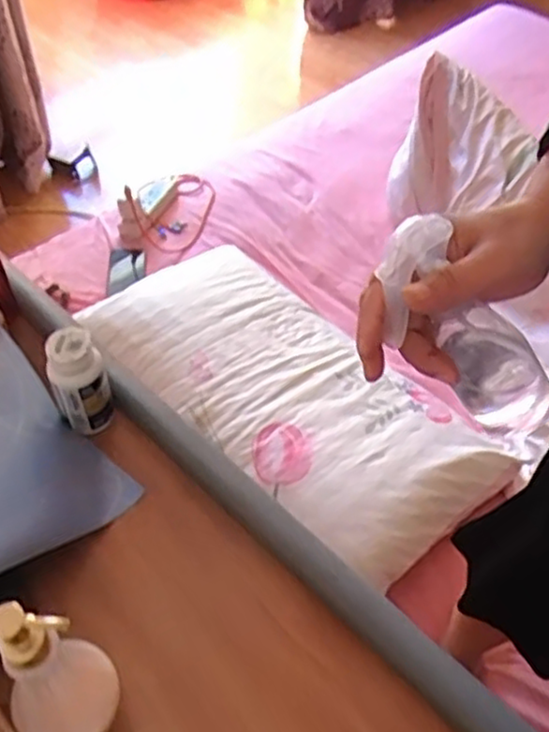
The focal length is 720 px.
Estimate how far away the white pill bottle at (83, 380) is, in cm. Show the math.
Edges: (64, 327), (95, 434)
True size ≈ 10.5 cm
Apparent size = √((95 − 64)² + (434 − 327)²) = 111 px
Depth = focal length × true size ÷ apparent size = 720 × 10.5 ÷ 111 = 68.1 cm
